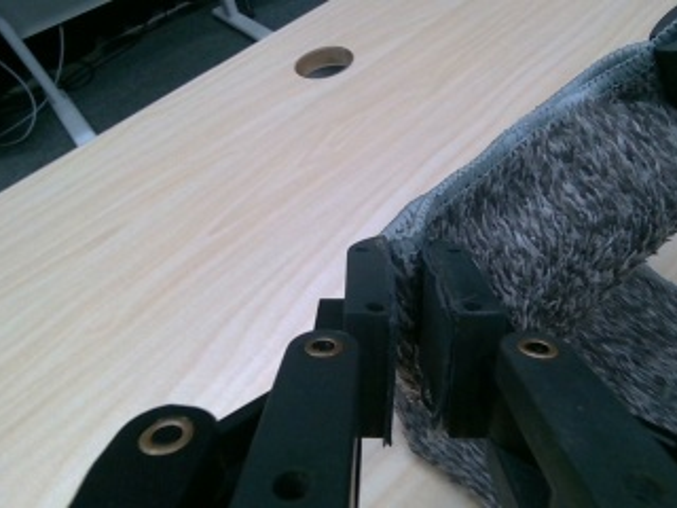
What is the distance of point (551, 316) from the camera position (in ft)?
0.318

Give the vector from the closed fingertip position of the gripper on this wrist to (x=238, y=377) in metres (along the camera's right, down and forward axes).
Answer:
(-0.063, 0.051, 0.106)

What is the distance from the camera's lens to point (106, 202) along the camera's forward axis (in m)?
0.321

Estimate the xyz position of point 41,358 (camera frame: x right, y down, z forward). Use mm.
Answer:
(-156, 55, 248)

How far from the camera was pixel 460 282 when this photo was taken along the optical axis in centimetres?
8.1

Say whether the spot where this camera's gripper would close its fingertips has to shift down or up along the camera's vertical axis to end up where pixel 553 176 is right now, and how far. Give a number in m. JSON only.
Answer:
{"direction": "up", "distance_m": 0.025}

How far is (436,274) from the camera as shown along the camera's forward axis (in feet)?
0.277

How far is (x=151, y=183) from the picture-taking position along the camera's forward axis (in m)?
0.325

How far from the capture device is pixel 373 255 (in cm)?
9.6

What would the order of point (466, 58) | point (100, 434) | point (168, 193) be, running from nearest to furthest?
point (100, 434)
point (168, 193)
point (466, 58)

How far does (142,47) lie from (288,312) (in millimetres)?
2126

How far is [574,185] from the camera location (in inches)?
3.85

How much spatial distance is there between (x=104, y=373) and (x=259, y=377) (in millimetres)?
82

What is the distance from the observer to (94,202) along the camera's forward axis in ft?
1.062

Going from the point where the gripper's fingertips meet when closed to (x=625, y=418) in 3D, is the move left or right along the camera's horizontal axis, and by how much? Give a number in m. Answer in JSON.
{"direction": "right", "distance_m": 0.018}

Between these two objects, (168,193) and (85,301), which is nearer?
(85,301)

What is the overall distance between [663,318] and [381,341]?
0.168m

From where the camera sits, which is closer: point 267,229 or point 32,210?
point 267,229

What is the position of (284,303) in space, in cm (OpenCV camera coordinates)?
(-2.7, 2.6, 24.0)

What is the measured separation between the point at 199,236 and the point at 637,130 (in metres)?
0.237

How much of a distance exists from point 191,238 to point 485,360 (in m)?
0.240

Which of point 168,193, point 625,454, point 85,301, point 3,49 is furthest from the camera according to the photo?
point 3,49

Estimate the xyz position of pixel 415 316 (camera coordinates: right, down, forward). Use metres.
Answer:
(0.016, 0.013, 0.093)

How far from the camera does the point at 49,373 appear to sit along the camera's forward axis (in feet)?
0.792

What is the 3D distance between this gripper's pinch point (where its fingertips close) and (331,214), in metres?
0.164

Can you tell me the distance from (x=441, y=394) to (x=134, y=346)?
205 millimetres

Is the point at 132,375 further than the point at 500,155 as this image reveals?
Yes
